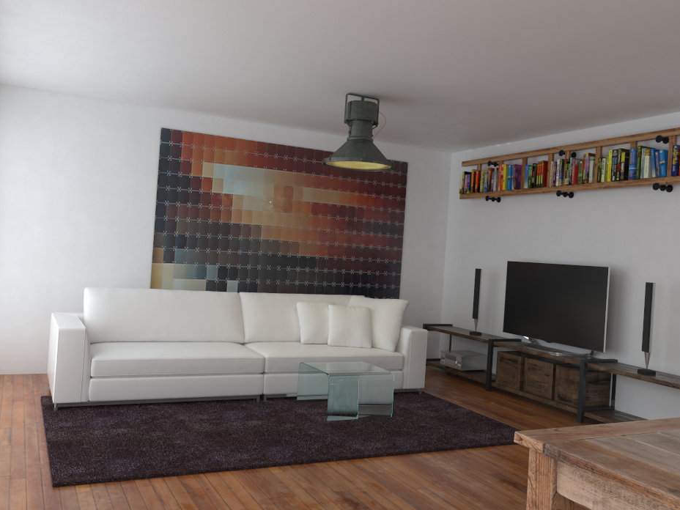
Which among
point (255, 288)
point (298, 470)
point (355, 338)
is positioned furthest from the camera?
point (255, 288)

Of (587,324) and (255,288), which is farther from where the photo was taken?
(255,288)

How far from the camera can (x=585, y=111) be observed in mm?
5194

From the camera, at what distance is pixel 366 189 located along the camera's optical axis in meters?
7.17

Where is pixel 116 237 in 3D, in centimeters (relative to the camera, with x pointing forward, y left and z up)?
(603, 208, 16)

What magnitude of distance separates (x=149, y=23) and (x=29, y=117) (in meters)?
2.51

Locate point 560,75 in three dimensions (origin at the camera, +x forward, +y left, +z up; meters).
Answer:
(4.28, -1.46, 1.18)

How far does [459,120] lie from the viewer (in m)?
5.85

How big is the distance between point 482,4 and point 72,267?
434 cm

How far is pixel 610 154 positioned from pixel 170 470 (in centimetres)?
419

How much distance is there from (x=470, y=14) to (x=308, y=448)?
8.82 feet

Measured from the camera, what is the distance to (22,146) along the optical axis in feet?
18.6

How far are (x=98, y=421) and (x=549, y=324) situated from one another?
12.6ft

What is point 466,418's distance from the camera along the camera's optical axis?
5.10 metres

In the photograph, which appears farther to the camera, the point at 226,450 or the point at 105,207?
the point at 105,207

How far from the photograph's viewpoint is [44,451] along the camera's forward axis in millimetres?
3729

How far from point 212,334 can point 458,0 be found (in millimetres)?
3493

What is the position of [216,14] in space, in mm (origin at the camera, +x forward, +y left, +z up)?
(3544, 677, 1320)

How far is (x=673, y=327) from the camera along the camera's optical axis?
4984mm

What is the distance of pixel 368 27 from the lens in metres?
3.60

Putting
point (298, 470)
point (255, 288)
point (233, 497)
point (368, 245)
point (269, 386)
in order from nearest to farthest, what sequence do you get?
point (233, 497), point (298, 470), point (269, 386), point (255, 288), point (368, 245)

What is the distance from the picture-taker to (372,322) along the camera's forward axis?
5941mm

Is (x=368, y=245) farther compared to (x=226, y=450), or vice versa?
(x=368, y=245)
